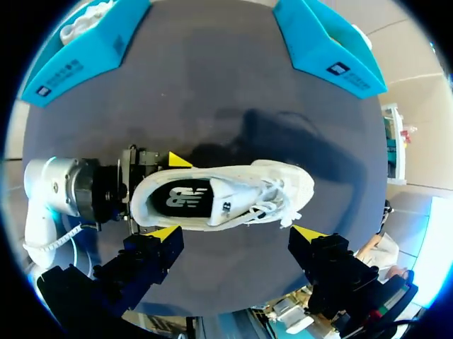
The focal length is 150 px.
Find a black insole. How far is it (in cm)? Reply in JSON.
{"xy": [187, 198], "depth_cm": 20.6}
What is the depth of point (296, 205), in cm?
23.0
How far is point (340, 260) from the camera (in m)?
0.06
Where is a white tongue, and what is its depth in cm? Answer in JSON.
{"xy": [233, 198], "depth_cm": 16.1}
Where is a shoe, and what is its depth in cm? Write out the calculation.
Pixel: (266, 191)
Edges: (221, 167), (223, 229)
Size in pixels = sqrt((223 - 221)^2 + (229 - 167)^2) = 62 px
True size: about 7.0 cm
Distance = focal length * true size / size in pixels = 150 * 7.0 / 62 = 16.9 cm
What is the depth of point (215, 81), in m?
0.24
